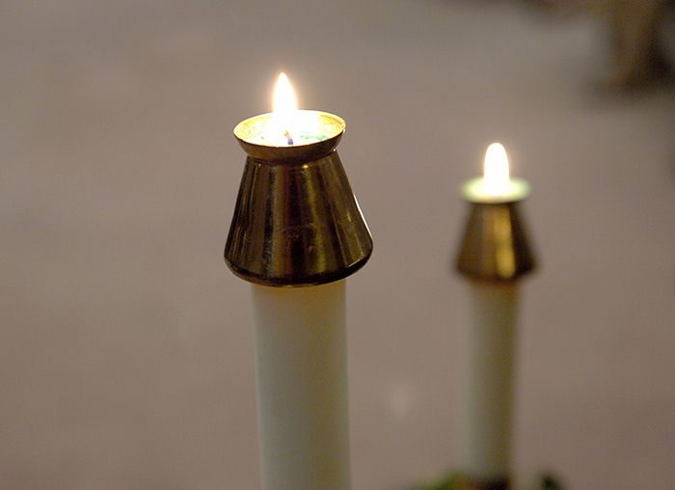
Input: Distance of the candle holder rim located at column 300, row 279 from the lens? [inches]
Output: Around 18.9 inches.
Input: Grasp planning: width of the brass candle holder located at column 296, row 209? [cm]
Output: Around 4.1 centimetres.
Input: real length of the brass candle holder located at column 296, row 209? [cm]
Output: Around 5.7 centimetres.
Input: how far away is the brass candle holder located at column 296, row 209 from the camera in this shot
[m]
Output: Around 0.487 metres.
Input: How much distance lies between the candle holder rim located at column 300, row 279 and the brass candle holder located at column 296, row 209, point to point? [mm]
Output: Around 24 millimetres.
